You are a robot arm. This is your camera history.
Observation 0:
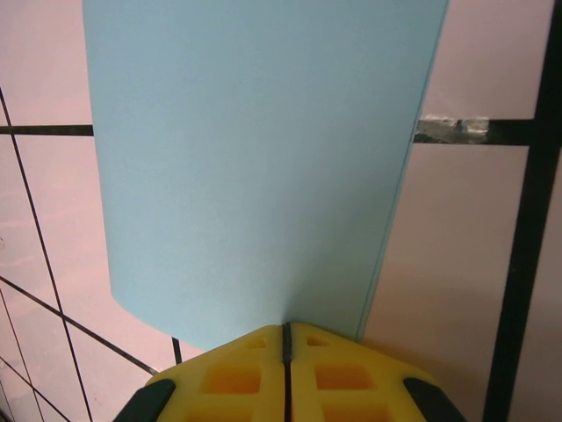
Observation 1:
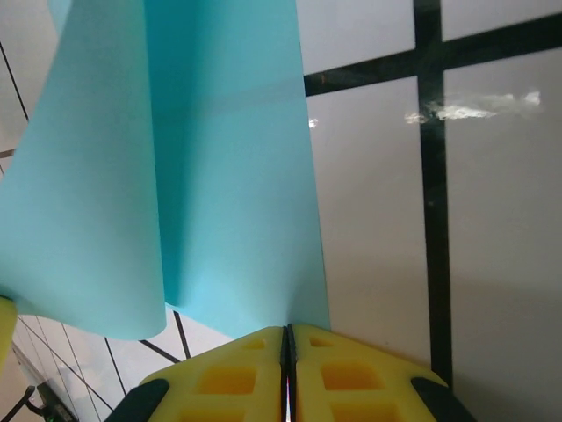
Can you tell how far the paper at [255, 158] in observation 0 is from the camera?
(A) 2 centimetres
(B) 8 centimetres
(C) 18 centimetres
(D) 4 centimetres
(B) 8 centimetres
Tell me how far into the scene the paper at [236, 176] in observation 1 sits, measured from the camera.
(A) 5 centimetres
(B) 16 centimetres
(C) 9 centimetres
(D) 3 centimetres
(C) 9 centimetres
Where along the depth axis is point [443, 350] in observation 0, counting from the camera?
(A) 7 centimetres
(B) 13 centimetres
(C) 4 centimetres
(A) 7 centimetres
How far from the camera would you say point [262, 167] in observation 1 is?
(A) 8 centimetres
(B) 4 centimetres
(A) 8 centimetres
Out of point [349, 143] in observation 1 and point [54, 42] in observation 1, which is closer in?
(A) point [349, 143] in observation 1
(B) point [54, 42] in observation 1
(A) point [349, 143] in observation 1
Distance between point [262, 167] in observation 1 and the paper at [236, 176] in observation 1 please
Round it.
1 centimetre
